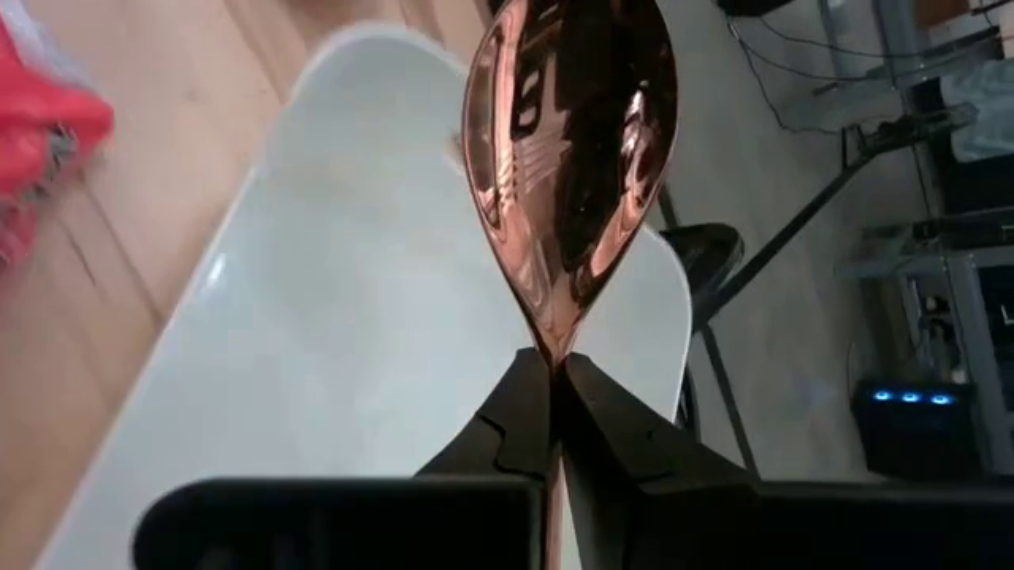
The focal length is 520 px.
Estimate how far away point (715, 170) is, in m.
2.092
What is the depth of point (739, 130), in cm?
226.3
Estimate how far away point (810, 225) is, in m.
2.675
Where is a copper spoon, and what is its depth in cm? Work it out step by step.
Location: (567, 133)
Edge pixels: (469, 185), (659, 185)
Apparent span = 659 - 469 = 190 px
Physical span ~ 3.6 cm
Depth = focal length * physical span / apparent span = 520 * 3.6 / 190 = 9.9 cm
